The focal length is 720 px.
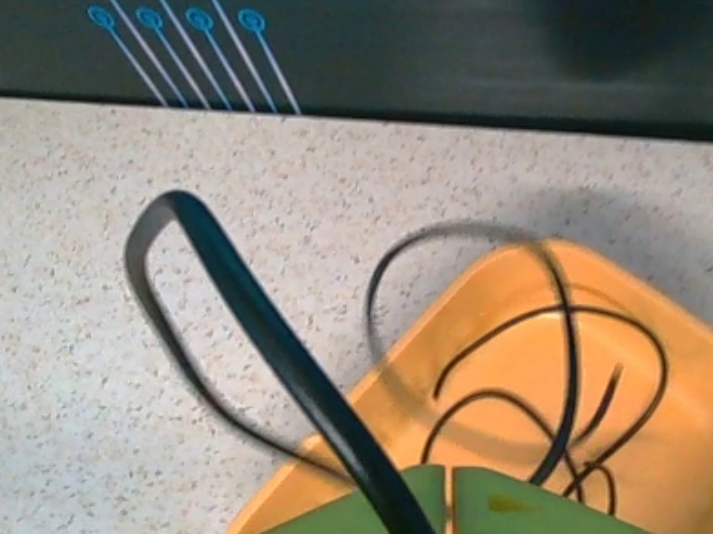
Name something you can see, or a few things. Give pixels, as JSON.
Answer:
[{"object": "black cable", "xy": [376, 472]}]

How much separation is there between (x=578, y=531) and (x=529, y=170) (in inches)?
15.23

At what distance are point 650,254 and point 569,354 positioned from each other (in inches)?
3.06

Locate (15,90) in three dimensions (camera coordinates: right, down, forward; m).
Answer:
(-0.269, -0.141, 0.595)

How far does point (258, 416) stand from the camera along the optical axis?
16.44 inches

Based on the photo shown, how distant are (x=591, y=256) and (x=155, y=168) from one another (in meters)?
0.32

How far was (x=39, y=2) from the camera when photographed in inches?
19.04

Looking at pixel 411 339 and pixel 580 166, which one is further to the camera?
pixel 580 166

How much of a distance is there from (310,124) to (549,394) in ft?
0.82

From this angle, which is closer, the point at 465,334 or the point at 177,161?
the point at 465,334

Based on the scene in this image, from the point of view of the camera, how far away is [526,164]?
440mm

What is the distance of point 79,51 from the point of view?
51.9 centimetres

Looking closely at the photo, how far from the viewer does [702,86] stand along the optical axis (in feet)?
1.25

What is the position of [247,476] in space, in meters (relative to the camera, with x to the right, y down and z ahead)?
(-0.059, 0.114, 0.404)

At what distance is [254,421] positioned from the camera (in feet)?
1.37

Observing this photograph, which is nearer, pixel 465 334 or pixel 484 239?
pixel 465 334

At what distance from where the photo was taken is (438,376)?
1.240 ft

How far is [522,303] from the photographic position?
0.38 meters
